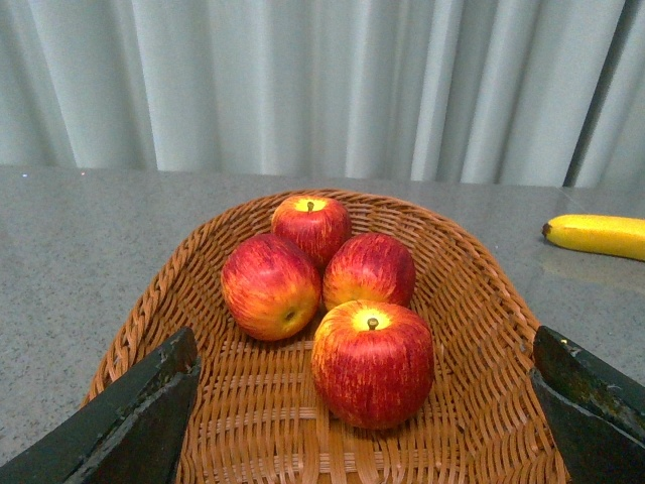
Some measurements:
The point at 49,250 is 0.0 cm above the table.
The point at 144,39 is 18.5 cm above the table.
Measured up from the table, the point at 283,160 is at 2.2 cm.
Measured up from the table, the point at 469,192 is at 0.0 cm.
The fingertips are 15.1 cm off the table.
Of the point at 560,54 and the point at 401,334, the point at 560,54 is higher.
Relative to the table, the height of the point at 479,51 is 18.3 cm.
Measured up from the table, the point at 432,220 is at 6.4 cm.
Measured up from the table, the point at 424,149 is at 4.8 cm.
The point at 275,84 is 13.2 cm above the table.
